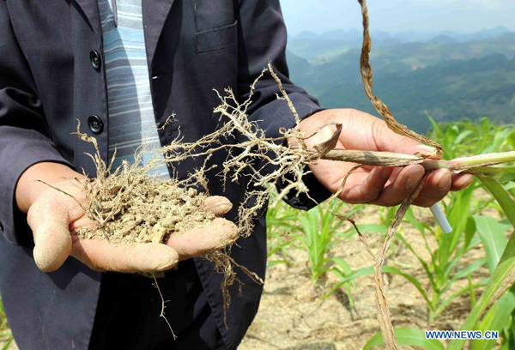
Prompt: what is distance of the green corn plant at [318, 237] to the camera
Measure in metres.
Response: 1.76 meters.

